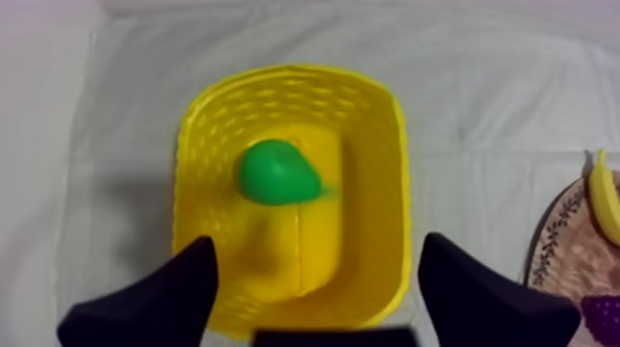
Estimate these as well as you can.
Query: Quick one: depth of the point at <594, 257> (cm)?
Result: 35.6 centimeters.
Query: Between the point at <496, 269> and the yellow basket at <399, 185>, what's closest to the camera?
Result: The yellow basket at <399, 185>.
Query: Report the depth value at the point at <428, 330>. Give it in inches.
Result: 13.8 inches.
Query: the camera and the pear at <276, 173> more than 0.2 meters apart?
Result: Yes.
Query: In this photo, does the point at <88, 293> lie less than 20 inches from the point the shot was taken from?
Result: Yes.
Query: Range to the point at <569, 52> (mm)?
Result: 425 millimeters.
